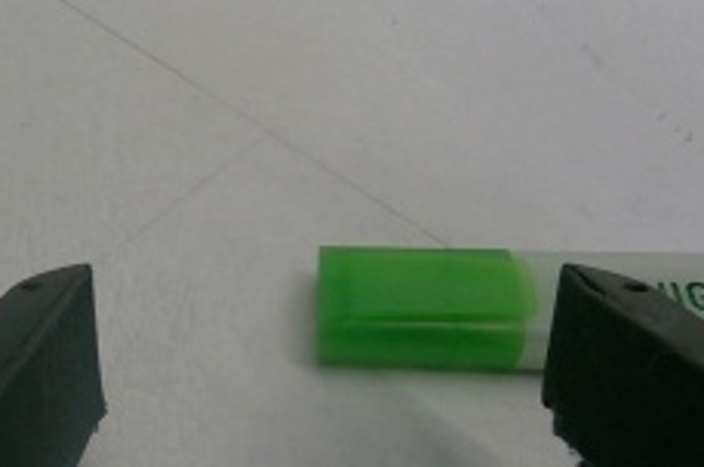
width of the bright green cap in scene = 0.9 in
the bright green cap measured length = 1.7 in
